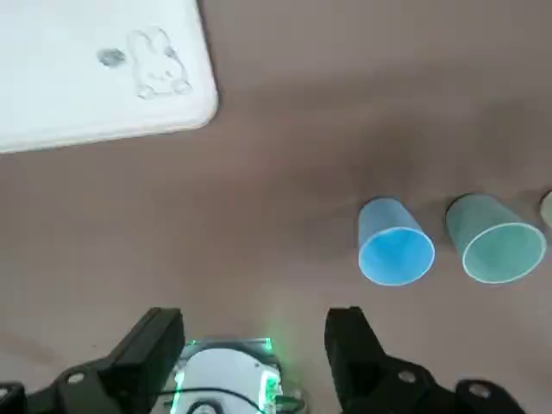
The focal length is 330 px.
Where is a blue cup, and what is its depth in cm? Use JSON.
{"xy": [393, 243], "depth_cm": 40.4}
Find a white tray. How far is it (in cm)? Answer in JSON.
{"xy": [95, 74], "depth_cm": 35.0}
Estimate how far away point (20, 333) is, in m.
0.585
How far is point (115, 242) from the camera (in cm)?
46.5
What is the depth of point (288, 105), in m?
0.354
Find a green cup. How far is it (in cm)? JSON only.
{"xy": [497, 240], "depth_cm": 37.6}
